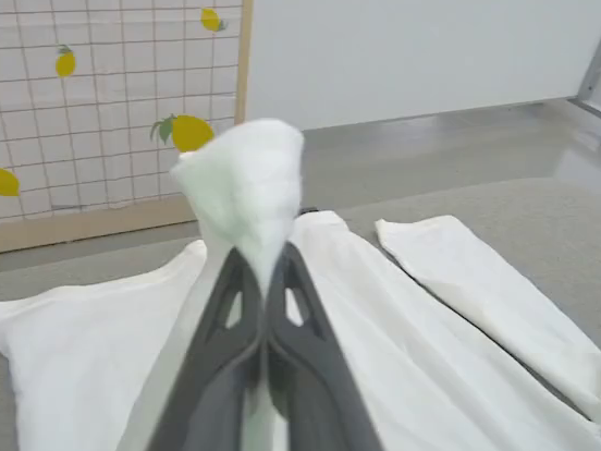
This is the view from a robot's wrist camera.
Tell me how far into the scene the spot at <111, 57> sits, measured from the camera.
Somewhere near 0.830 m.
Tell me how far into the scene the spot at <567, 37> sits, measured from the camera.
Somewhere near 1.555 m.
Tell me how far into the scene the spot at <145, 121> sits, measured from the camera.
Somewhere near 0.923 m.
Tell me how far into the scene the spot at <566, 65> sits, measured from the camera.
Somewhere near 1.621 m.
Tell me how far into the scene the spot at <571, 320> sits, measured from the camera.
Somewhere near 0.484 m.
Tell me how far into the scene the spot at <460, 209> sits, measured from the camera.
Somewhere near 0.623 m.
